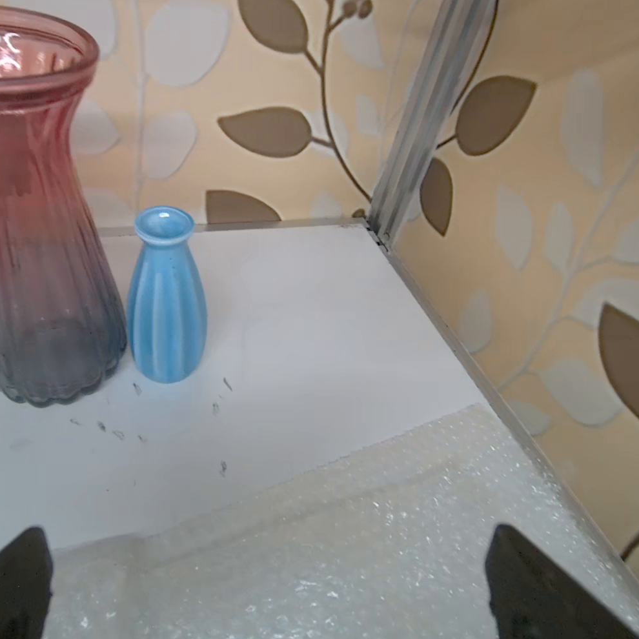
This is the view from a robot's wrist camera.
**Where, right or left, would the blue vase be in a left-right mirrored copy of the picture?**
right

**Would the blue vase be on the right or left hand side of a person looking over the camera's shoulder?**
left

